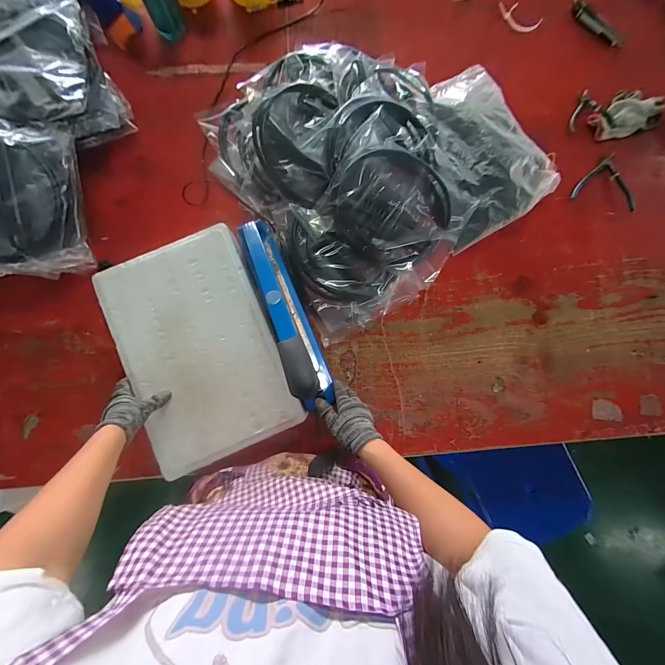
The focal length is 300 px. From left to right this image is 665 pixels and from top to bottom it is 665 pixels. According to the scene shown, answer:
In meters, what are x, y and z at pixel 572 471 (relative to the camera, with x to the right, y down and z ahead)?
(0.652, 0.379, 0.819)

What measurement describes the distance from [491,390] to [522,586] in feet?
1.36

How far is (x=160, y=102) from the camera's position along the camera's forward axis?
0.68 metres

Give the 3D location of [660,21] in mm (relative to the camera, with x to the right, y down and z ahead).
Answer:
(773, -734, 710)

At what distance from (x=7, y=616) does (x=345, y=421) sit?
0.38m

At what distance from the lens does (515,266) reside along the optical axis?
656mm

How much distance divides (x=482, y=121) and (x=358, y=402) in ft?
2.12

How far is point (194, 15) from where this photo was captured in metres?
0.72

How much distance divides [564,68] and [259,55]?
0.72 m

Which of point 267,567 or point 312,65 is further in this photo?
point 312,65

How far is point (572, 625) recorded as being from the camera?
235mm

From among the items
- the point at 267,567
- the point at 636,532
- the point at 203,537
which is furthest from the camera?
the point at 636,532

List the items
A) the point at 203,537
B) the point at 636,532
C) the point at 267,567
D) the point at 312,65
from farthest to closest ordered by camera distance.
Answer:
the point at 636,532 → the point at 312,65 → the point at 203,537 → the point at 267,567

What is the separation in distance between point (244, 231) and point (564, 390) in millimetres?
730

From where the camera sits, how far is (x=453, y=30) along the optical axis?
2.382 ft

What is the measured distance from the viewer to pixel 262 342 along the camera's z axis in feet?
1.90

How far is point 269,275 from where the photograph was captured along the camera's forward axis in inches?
19.92

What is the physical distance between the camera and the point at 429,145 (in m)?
0.64

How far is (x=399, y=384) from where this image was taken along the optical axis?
0.64 metres

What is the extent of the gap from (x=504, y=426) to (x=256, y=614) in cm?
59.1

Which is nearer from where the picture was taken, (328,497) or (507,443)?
(328,497)

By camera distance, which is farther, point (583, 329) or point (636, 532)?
point (636, 532)

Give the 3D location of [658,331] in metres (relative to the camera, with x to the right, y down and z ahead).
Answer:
(0.707, -0.002, 0.652)
